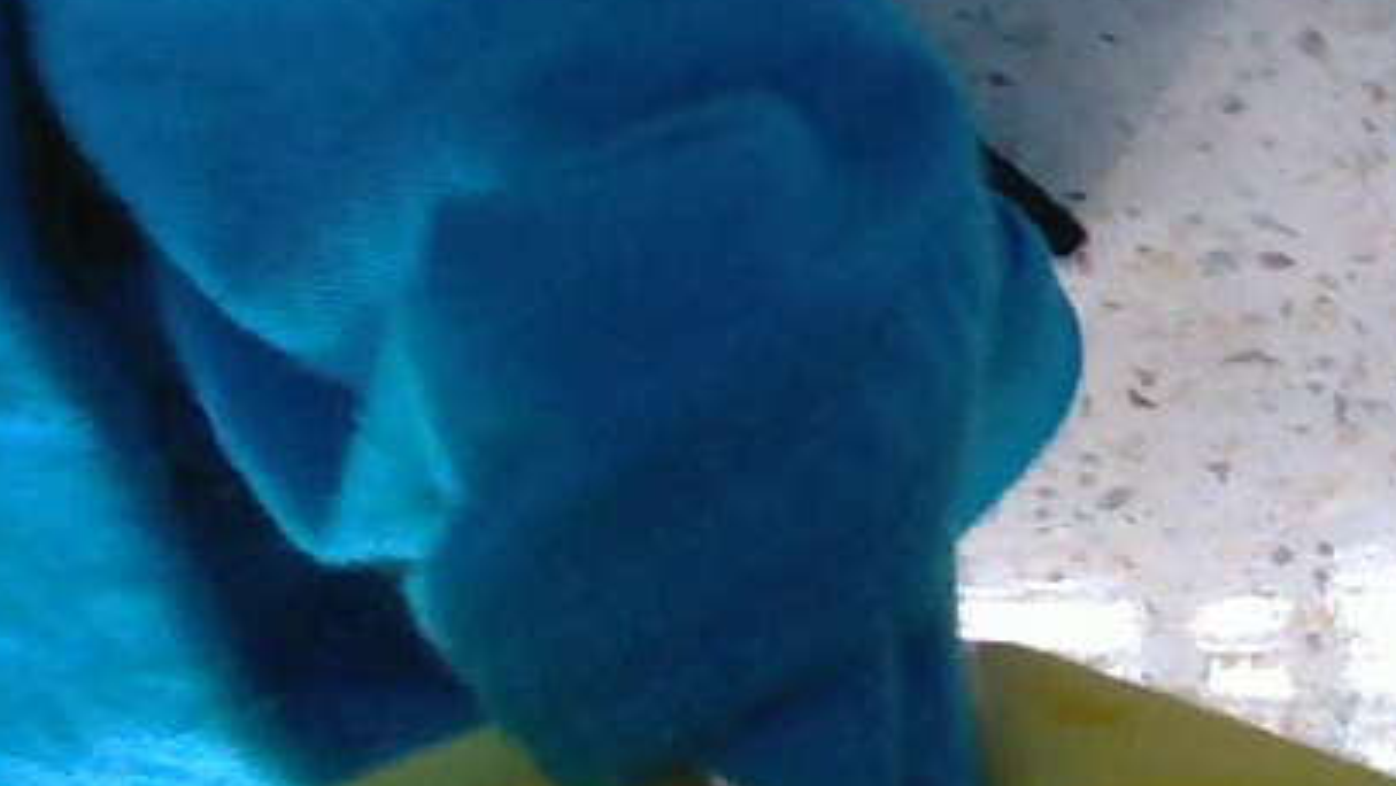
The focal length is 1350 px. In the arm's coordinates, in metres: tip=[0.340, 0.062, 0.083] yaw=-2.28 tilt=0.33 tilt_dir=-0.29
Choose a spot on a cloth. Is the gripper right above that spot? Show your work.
Cloth: pixel (380, 263)
Where the gripper would land: (862, 711)
Gap right in the picture ≈ -0.032 m
Gap up in the picture ≈ 0.032 m
Picture right, in the arm's axes = (cos(yaw), sin(yaw)) = (cos(-2.28), sin(-2.28)) = (-0.651, -0.759)
Picture up, in the arm's axes = (-sin(yaw), cos(yaw)) = (0.759, -0.651)
Move = gap right · picture right + gap up · picture up = -0.032 · (-0.651, -0.759) + 0.032 · (0.759, -0.651) = (0.045, 0.003) m
Target = tip + move = (0.340, 0.062) + (0.045, 0.003) = (0.385, 0.065) m
Length of the move = √(0.045² + 0.003²) = 0.045 m
Lined up (within 0.02 m)? 0.045 ≥ 0.02, so no
